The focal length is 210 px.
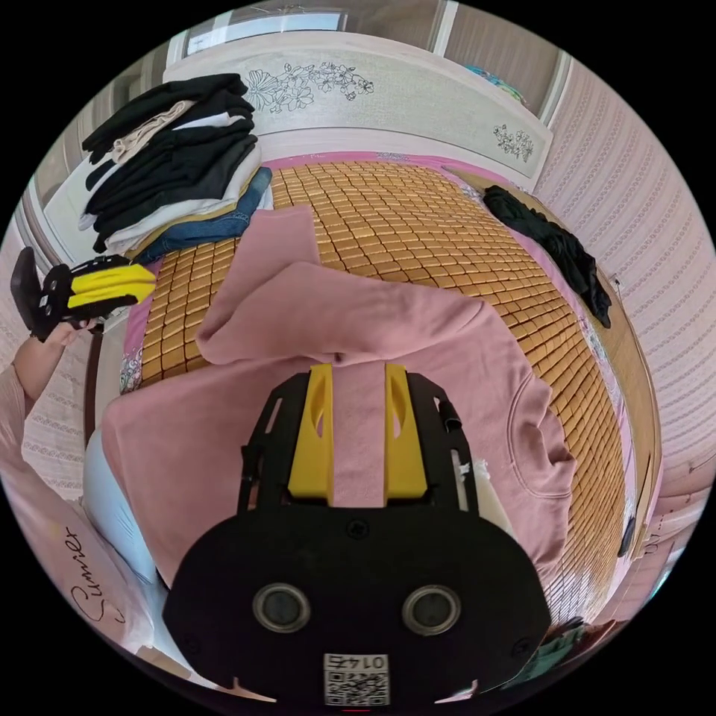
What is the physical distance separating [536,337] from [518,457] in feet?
0.764

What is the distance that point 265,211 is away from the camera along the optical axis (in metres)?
0.337

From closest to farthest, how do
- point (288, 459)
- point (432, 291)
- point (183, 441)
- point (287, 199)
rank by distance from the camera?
point (288, 459) → point (183, 441) → point (432, 291) → point (287, 199)

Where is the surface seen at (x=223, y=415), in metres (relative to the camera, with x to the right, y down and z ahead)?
(-0.151, 0.056, 0.200)

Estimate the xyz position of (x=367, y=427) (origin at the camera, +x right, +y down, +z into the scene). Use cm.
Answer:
(0.9, 6.6, 21.3)

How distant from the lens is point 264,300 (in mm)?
243

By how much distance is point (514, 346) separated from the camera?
265 mm

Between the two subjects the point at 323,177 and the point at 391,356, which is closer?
the point at 391,356

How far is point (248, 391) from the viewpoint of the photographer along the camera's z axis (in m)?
0.213

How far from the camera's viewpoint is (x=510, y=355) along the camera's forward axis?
26.2cm

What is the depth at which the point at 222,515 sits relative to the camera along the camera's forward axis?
15.8cm

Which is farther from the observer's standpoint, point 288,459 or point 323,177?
point 323,177

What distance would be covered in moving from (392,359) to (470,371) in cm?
10.7

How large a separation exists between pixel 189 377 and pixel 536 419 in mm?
462

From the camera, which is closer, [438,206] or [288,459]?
[288,459]

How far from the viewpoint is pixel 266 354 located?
223mm

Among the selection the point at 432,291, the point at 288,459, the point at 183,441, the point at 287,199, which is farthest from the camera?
the point at 287,199

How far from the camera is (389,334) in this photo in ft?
0.797

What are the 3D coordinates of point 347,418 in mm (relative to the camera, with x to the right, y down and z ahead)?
(-12, 57, 215)

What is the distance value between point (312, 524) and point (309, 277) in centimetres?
27.7

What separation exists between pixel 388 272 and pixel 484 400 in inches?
9.45

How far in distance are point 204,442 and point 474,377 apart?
1.106 feet

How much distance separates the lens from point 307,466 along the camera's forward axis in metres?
0.065
